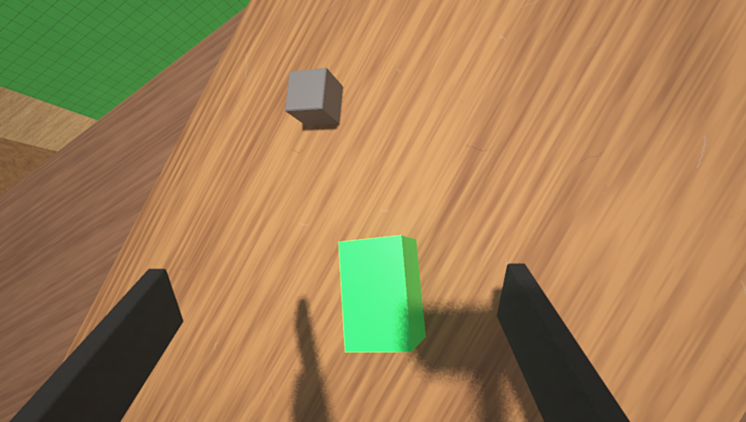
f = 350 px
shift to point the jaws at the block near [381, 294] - 1.5 cm right and 3.2 cm down
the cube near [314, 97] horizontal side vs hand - Left
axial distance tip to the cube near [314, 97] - 11.2 cm
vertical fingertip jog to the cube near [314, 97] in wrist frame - 4.0 cm up
